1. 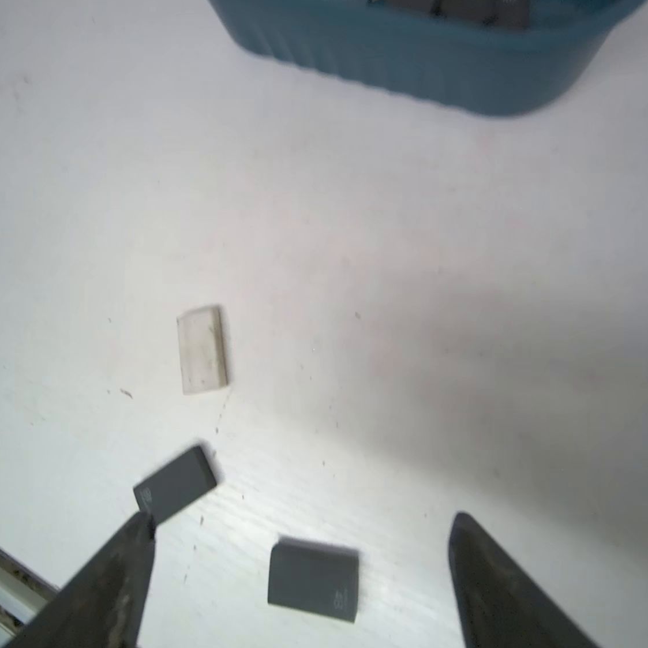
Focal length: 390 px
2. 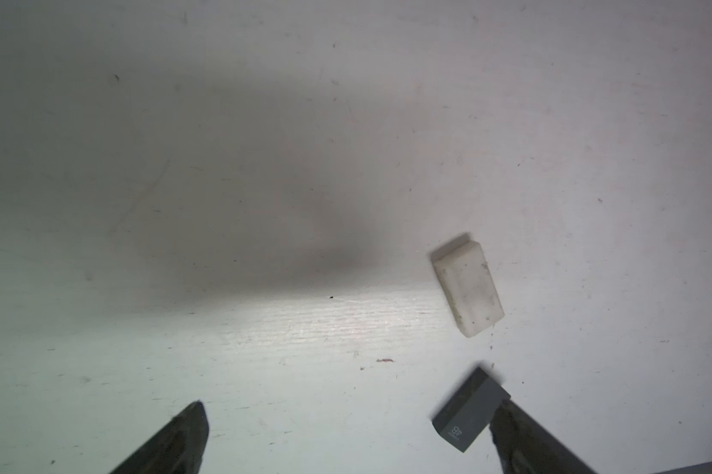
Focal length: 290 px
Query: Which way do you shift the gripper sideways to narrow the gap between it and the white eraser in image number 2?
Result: Right.
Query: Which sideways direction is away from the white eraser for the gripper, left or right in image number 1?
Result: Right.
